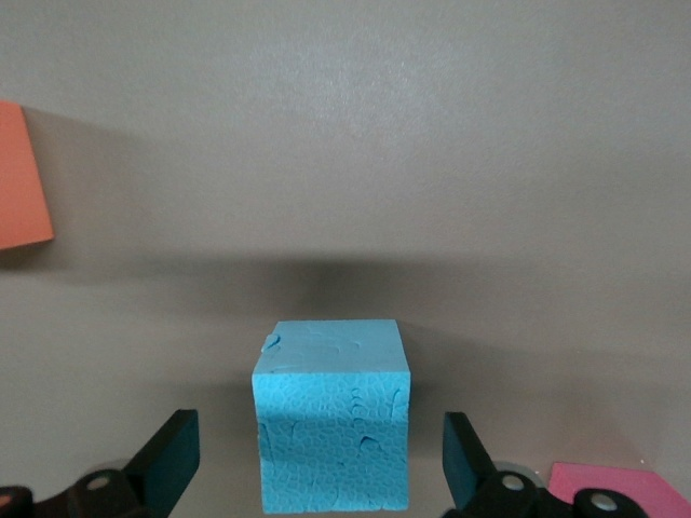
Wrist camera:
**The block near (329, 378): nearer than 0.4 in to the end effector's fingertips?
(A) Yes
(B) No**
(B)

